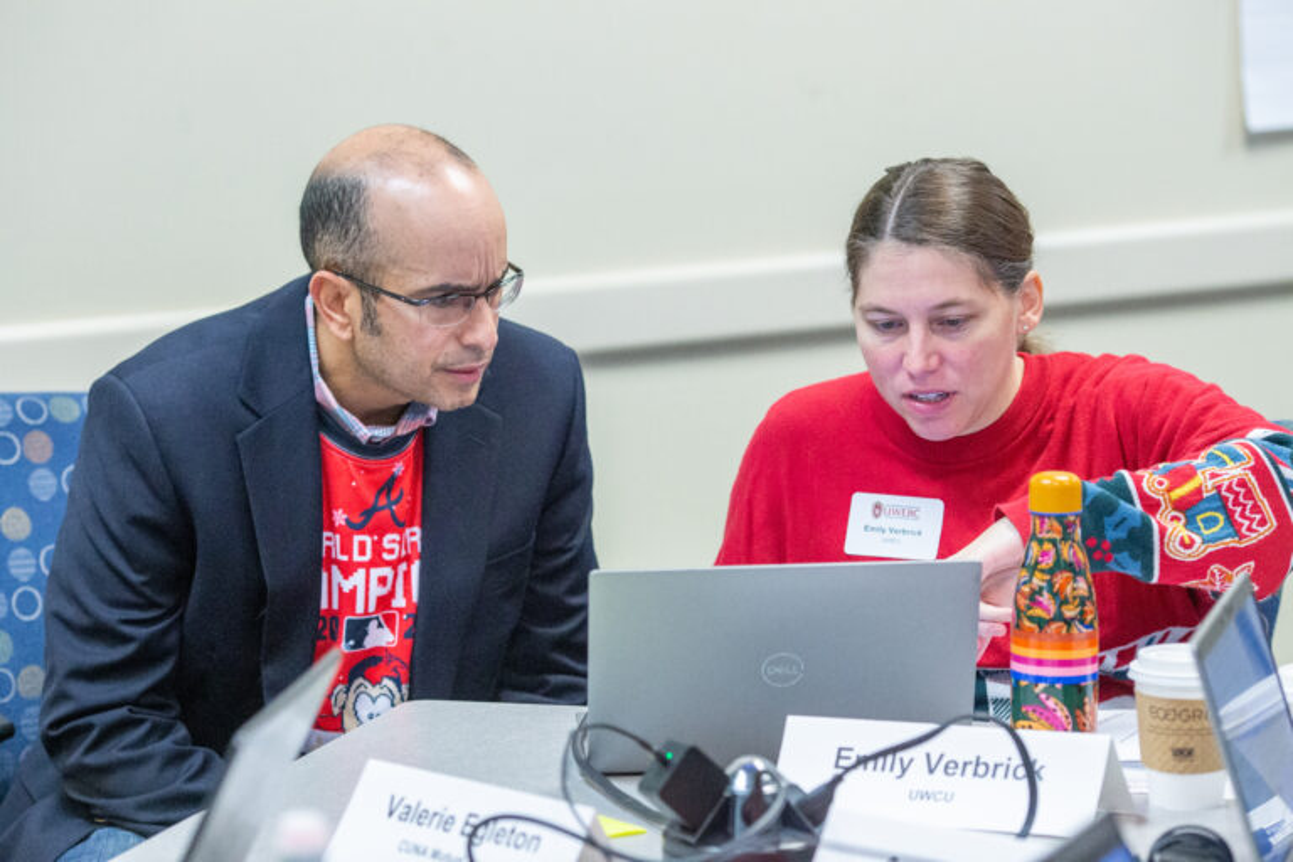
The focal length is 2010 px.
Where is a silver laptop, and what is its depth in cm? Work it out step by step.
Position in the image: (773, 652)
Endpoints: (588, 672), (975, 628)
Apparent size = √((975 − 588)² + (672 − 628)²) = 389 px
True size ≈ 30.1 cm
Depth = focal length × true size ÷ apparent size = 2010 × 30.1 ÷ 389 = 155.5 cm
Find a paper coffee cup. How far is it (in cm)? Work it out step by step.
Position in the image: (1175, 729)
Endpoints: (1159, 643), (1191, 808)
Apparent size = √((1191 − 1159)² + (808 − 643)²) = 168 px
True size ≈ 12.3 cm
Depth = focal length × true size ÷ apparent size = 2010 × 12.3 ÷ 168 = 147.2 cm
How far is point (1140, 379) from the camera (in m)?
2.06
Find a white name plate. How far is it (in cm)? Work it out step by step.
Position in the image: (957, 773)
Endpoints: (782, 756), (1128, 793)
Apparent size = √((1128 − 782)² + (793 − 756)²) = 348 px
True size ≈ 25.5 cm
Depth = focal length × true size ÷ apparent size = 2010 × 25.5 ÷ 348 = 147.3 cm
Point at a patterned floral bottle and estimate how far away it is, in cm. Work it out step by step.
Position in the image: (1054, 613)
Endpoints: (1054, 472), (1054, 728)
Apparent size = 728 − 472 = 256 px
True size ≈ 20.0 cm
Depth = focal length × true size ÷ apparent size = 2010 × 20.0 ÷ 256 = 157.0 cm
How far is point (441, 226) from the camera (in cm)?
199.5
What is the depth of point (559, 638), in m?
2.21
